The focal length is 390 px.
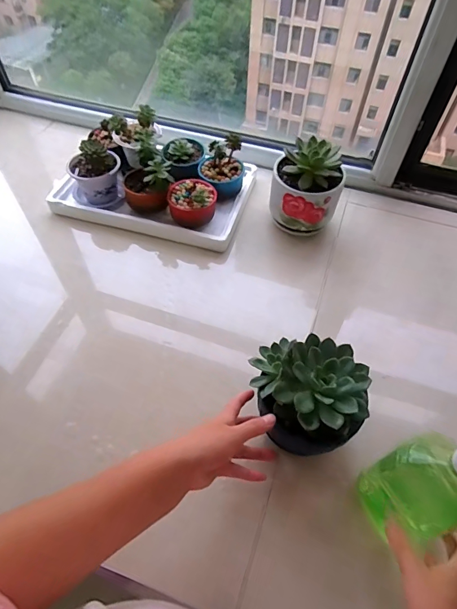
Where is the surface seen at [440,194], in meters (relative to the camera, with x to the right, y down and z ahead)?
(0.474, -0.245, 0.863)

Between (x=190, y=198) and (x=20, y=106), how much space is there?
70.2 centimetres

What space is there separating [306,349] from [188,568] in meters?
0.316

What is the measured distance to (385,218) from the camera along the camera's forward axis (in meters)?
0.949

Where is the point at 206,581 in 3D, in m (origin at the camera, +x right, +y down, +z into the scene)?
(-0.027, 0.345, 0.481)

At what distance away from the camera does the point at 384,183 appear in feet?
2.850

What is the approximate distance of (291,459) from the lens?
1.818 ft

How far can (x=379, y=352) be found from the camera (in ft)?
2.147

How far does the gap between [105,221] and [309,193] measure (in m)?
0.426

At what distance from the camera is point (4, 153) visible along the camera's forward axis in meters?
1.124

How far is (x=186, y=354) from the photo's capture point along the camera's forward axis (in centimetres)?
65.1

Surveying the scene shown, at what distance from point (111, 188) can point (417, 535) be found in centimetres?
78.0

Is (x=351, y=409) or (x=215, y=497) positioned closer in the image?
(x=351, y=409)

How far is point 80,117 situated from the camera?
1.199m

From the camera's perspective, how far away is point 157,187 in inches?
29.41

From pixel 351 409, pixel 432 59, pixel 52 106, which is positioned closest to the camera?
pixel 351 409

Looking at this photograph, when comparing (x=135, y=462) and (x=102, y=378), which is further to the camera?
(x=102, y=378)

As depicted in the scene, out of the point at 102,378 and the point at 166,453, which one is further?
the point at 102,378

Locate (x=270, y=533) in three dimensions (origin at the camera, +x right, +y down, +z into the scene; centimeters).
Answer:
(5.5, 30.0, 50.6)

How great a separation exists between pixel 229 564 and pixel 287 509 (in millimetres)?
100

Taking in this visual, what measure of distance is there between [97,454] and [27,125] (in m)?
1.008

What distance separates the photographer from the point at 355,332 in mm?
682

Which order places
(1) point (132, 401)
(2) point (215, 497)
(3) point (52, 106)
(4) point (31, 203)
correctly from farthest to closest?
(4) point (31, 203) → (3) point (52, 106) → (1) point (132, 401) → (2) point (215, 497)
